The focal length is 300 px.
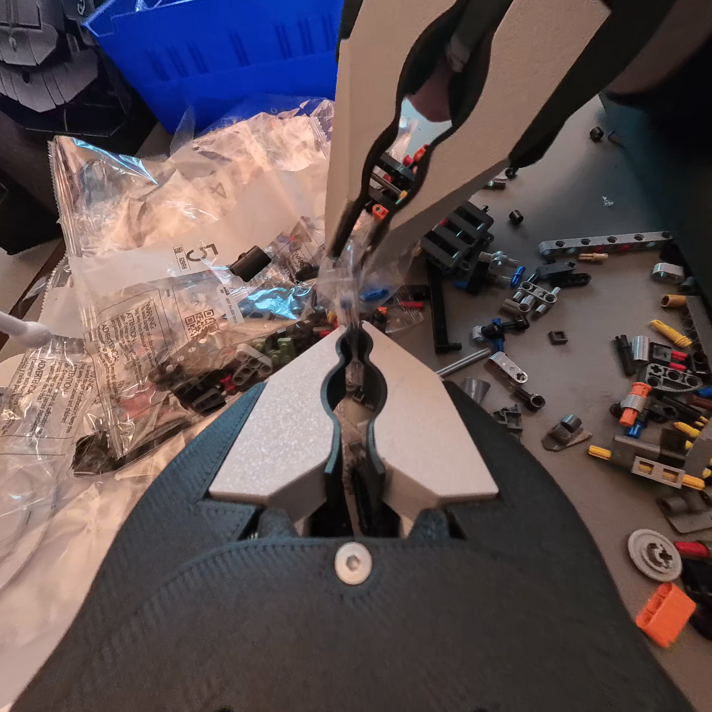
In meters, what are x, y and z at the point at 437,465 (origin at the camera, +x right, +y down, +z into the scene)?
(0.019, 0.025, 0.069)

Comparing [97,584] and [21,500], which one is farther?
[21,500]

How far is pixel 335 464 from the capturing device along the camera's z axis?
7.1cm

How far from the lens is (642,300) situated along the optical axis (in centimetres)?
18.7

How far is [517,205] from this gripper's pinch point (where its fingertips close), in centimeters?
18.7

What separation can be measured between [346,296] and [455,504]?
8.8 cm

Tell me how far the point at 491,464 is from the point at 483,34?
12.6 centimetres

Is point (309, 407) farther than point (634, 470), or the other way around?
point (634, 470)

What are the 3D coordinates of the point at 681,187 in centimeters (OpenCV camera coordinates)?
(21.5, -11.2, 19.8)

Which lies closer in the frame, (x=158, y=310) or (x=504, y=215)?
(x=158, y=310)

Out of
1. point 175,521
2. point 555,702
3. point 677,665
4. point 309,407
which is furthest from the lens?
point 677,665

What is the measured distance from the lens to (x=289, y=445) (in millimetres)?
74

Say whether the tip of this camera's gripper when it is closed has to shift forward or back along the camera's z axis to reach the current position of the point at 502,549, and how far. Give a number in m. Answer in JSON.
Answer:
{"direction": "back", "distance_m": 0.097}

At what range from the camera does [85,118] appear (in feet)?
1.037

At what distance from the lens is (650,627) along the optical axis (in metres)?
0.118

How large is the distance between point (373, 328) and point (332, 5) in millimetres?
335

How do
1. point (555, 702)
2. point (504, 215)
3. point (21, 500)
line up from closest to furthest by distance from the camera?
point (555, 702) → point (21, 500) → point (504, 215)

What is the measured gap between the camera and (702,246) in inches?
6.96

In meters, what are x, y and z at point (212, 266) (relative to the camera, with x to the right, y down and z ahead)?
(-0.095, -0.059, 0.197)

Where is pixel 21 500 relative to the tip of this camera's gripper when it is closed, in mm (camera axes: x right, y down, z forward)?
(-189, 97, 17)

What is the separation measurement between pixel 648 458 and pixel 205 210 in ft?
1.020

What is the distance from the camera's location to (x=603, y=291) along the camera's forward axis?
0.637 feet

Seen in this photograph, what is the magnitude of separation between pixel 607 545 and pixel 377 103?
20.2 centimetres

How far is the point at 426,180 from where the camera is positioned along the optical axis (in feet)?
0.328

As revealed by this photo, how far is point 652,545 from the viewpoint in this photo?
0.429ft

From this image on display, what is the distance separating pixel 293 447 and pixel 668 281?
0.254m

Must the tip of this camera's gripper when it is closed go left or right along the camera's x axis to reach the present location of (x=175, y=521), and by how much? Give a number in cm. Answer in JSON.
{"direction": "left", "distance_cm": 3.6}
